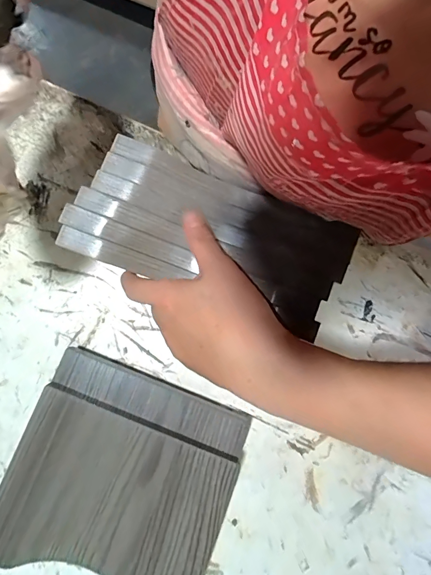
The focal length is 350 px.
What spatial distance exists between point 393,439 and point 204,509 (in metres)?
0.21

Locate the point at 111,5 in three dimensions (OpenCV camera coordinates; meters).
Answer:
(-0.404, -1.086, 1.182)

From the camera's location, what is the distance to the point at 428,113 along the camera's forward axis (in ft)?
0.49

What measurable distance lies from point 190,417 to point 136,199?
0.721ft

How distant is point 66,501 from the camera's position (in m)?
0.34

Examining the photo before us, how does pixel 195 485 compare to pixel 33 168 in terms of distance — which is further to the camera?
pixel 33 168

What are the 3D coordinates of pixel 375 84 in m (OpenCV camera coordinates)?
(0.076, -0.098, 0.155)

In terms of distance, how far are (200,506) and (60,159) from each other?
382mm

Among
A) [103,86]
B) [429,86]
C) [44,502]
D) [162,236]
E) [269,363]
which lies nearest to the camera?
[429,86]

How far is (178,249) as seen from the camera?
0.879 feet

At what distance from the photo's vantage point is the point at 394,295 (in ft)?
1.34

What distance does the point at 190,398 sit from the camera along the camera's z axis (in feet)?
1.19

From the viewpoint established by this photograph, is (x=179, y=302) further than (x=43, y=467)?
No

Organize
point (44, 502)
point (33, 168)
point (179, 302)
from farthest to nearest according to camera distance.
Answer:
point (33, 168) > point (44, 502) > point (179, 302)

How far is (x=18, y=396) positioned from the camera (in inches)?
15.10

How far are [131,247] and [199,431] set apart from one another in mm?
201

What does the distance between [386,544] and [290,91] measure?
44.9 centimetres

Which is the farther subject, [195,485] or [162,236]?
[195,485]

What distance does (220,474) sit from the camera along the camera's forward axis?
0.35 meters

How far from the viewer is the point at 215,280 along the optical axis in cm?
23.1

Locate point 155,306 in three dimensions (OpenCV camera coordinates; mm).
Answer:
(-44, 10, 255)

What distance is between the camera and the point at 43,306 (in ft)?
1.26

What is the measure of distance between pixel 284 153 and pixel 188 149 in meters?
0.13
